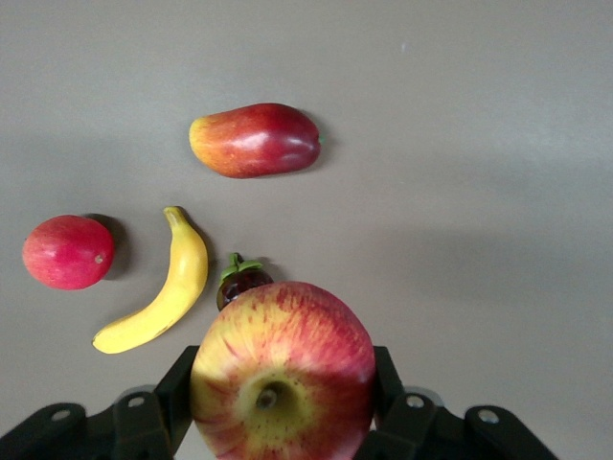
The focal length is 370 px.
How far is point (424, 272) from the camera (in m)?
0.385
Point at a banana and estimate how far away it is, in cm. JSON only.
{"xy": [144, 325], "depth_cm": 39.6}
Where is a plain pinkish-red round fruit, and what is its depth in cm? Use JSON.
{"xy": [69, 251], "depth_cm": 35.4}
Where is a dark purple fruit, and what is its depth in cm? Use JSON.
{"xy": [243, 275], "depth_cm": 36.4}
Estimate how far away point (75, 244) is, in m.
0.356
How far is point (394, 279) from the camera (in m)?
0.391
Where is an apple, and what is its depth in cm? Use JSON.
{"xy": [282, 380], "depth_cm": 12.1}
